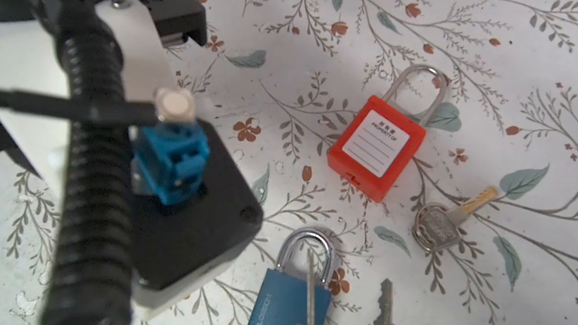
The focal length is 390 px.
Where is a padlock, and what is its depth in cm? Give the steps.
Position in the image: (380, 141)
Opposite edges: (365, 104), (420, 146)
Apparent span = sqrt((420 - 365)^2 + (146 - 104)^2) = 69 px
True span ≈ 3.9 cm
Depth = focal length * true span / apparent span = 390 * 3.9 / 69 = 22.0 cm
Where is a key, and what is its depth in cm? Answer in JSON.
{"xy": [434, 223], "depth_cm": 22.2}
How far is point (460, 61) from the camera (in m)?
0.26
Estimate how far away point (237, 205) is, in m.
0.10
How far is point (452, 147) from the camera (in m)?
0.24
